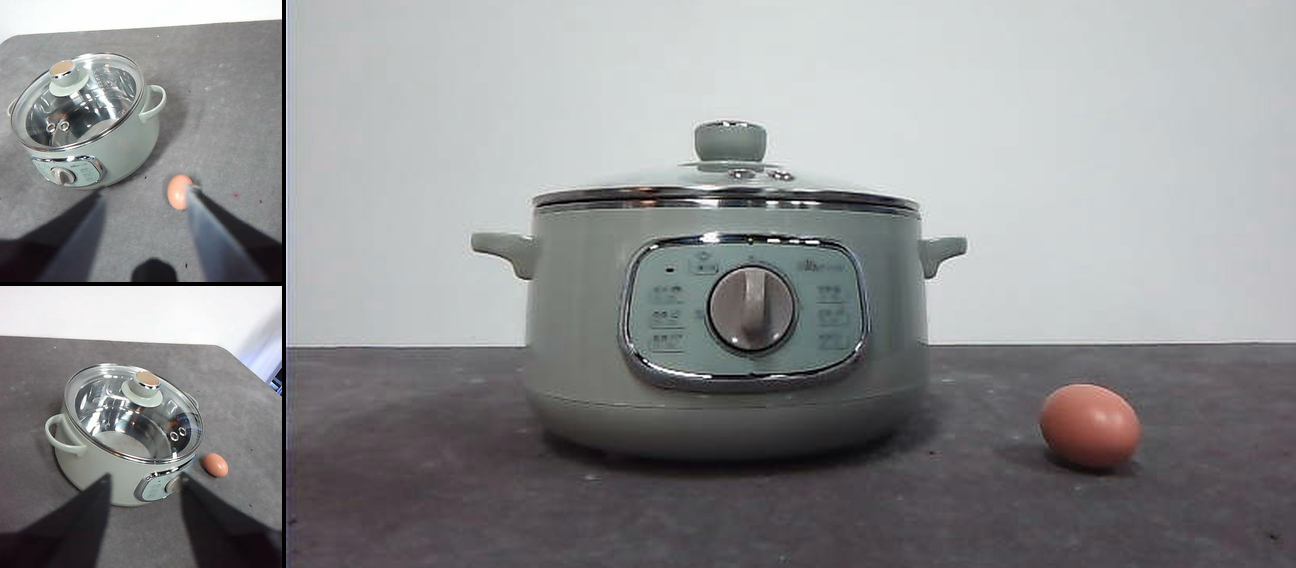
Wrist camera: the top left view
### In three-dimensional space, how far apart are the pot seen at (110, 155) and the egg seen at (177, 192)?
approximately 0.117 m

### the pot seen at (110, 155), width
approximately 0.223 m

### Estimate depth: the egg seen at (177, 192).
approximately 0.409 m

